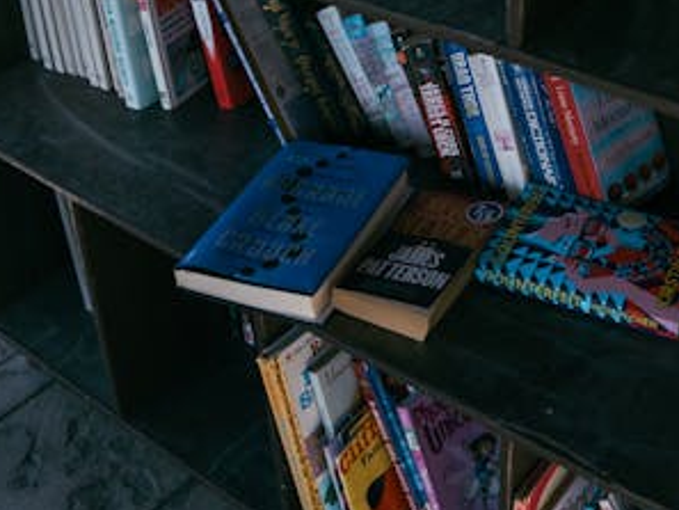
The Euclidean distance from the book lying flat at (296, 227) to point (94, 197) measures 0.28 m.
The direct distance between point (675, 456) and point (120, 499) works out to 0.76 m.
Of point (675, 456) and the book lying flat at (296, 227), the one in front from the camera's view is point (675, 456).
The camera is separated from point (94, 197) by 1.67 m.
Checking point (574, 238) against point (120, 499), the farther from the camera turns out to be point (120, 499).
